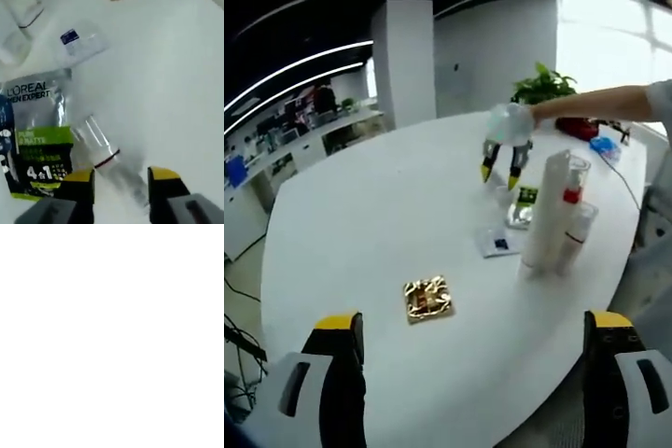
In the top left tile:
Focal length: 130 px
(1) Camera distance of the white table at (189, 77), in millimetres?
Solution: It's about 147 millimetres away.
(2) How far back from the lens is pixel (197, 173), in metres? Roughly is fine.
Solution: Roughly 0.13 metres from the viewpoint.
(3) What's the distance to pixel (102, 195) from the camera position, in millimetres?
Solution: Maybe 121 millimetres.
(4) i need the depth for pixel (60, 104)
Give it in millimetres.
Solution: Looks like 126 millimetres.
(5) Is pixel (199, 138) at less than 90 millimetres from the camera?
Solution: No.
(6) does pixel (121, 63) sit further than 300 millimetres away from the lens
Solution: No.
